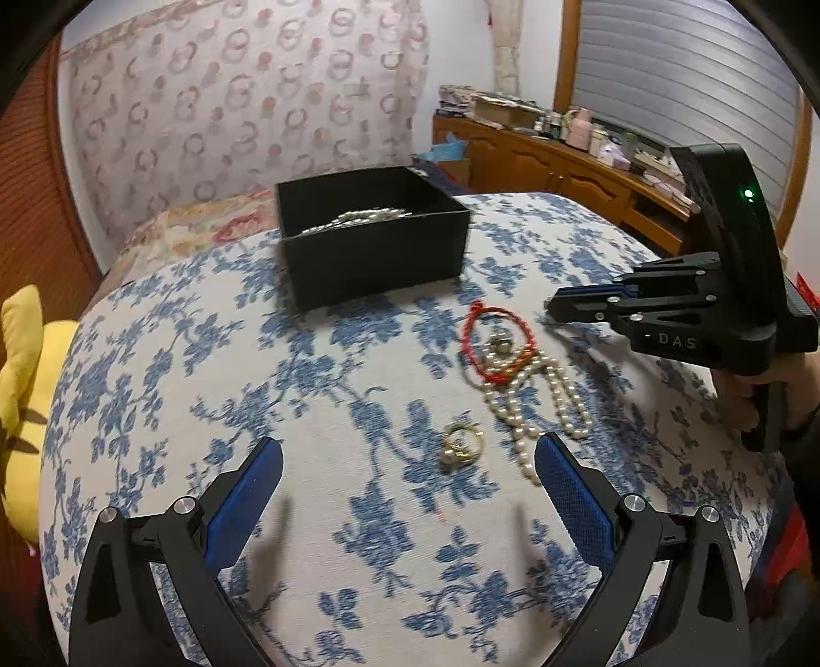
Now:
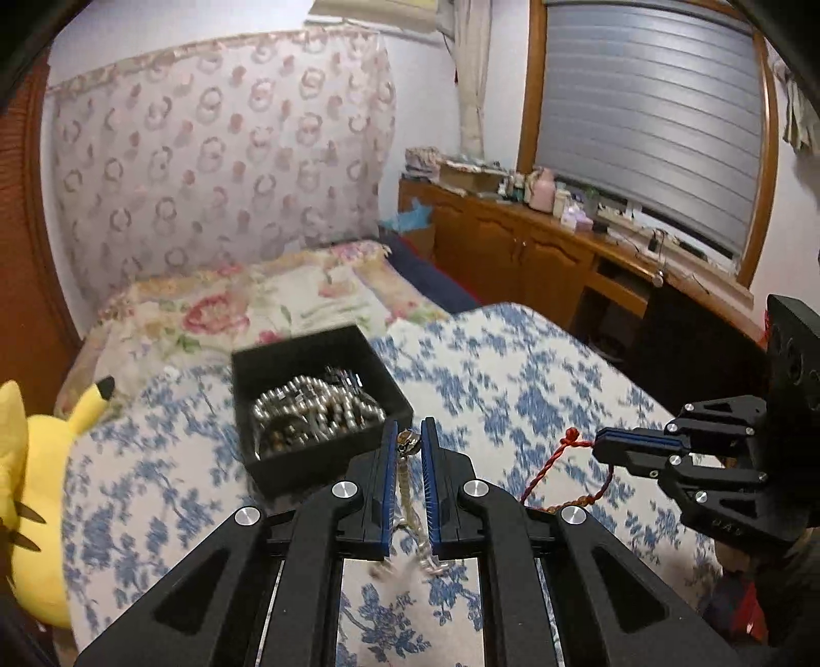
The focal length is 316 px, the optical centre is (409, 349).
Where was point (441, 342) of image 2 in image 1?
[488, 207]
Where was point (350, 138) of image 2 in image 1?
[382, 73]
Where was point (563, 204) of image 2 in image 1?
[600, 143]
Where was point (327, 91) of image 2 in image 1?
[358, 29]
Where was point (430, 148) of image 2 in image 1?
[465, 86]
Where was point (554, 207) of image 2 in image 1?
[591, 144]
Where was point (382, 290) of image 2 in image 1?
hidden
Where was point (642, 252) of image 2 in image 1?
[679, 197]
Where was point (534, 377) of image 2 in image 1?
[583, 243]
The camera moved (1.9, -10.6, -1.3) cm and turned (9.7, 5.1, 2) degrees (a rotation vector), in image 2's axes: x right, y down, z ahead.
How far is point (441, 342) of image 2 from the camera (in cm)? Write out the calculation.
Match in image 1: (488, 207)
Lens distortion: too large to triangulate
Depth ≈ 39.4 cm
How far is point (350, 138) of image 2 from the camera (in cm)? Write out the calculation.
Match in image 1: (382, 73)
Lens distortion: too large to triangulate
Depth ≈ 169.2 cm
